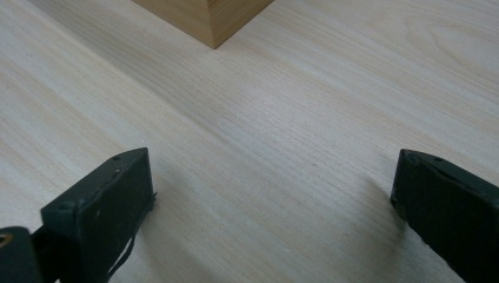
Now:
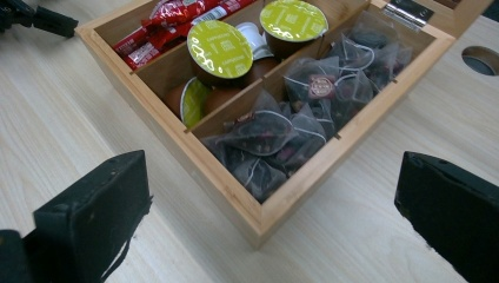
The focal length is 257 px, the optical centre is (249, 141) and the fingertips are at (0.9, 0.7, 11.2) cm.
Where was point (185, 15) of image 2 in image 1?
out of view
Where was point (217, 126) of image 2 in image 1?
out of view
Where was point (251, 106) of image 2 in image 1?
out of view
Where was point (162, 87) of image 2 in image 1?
out of view
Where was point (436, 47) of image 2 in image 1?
out of view
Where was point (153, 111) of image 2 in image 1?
out of view
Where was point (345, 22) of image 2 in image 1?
out of view
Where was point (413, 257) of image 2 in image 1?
[440, 34]
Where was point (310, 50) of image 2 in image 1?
out of view
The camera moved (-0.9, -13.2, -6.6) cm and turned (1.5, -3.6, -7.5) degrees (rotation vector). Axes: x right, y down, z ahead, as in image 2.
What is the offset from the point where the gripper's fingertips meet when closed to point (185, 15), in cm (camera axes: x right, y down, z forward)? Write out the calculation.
In image 1: out of view, so can't triangulate
Estimated depth ≈ 22.8 cm
Right of the camera = (x - centre x) × depth / focal length = (185 - 249) × 22.8 / 257 = -5.7 cm
Down from the camera = (y - centre y) × depth / focal length = (15 - 141) × 22.8 / 257 = -11.2 cm
From the fingertips = (right, down, depth) - fingertips = (-5.7, -11.2, 22.8) - (0.9, 0.7, 11.2) = (-6.6, -11.9, 11.6) cm
Is that point where the fingertips would close? no
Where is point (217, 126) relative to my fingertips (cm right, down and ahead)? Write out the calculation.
In image 1: out of view, so can't triangulate
Estimated depth ≈ 18.7 cm
Right of the camera = (x - centre x) × depth / focal length = (217 - 249) × 18.7 / 257 = -2.3 cm
Down from the camera = (y - centre y) × depth / focal length = (126 - 141) × 18.7 / 257 = -1.1 cm
From the fingertips = (right, down, depth) - fingertips = (-2.3, -1.1, 18.7) - (0.9, 0.7, 11.2) = (-3.2, -1.8, 7.5) cm
Is that point where the fingertips would close? no
